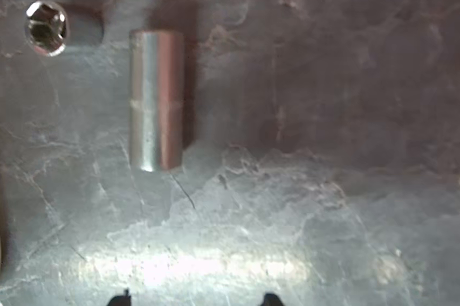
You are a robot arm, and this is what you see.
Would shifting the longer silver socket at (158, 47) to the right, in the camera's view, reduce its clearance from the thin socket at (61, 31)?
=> no
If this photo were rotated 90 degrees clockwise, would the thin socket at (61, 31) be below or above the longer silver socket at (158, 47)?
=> above
